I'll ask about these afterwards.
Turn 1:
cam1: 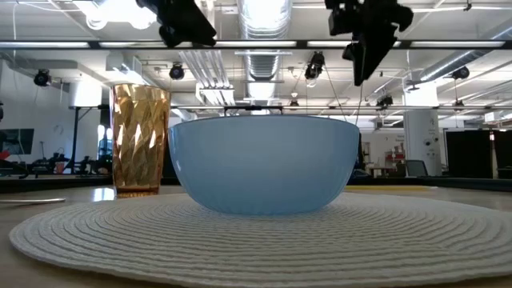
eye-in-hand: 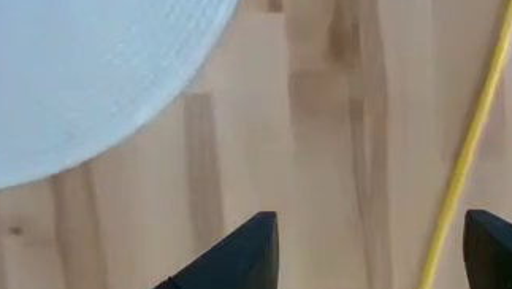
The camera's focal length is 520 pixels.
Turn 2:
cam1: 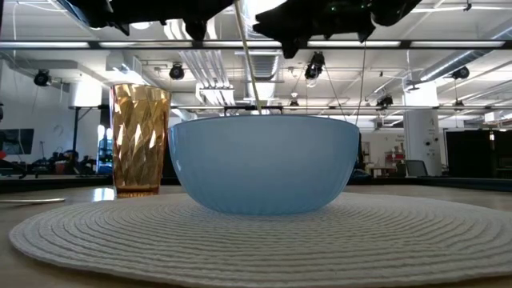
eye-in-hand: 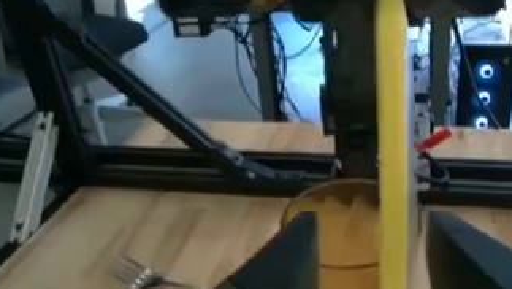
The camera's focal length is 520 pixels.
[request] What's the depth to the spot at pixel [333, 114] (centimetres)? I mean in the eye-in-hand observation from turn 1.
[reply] about 30.7 centimeters
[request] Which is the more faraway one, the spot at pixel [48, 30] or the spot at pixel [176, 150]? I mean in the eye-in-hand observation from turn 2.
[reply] the spot at pixel [176, 150]
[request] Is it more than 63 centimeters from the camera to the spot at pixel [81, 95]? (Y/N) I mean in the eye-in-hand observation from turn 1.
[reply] N
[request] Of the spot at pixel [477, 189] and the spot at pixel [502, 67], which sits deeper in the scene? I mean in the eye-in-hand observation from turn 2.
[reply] the spot at pixel [502, 67]
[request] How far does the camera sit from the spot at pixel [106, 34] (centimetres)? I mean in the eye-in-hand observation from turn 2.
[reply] about 241.8 centimeters
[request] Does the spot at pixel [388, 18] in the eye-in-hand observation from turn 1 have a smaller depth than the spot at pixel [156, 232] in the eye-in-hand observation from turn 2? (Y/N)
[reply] Y
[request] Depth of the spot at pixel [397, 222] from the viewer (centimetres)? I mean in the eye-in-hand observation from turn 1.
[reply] about 30.9 centimeters
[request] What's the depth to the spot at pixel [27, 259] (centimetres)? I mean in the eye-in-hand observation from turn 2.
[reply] about 59.2 centimeters
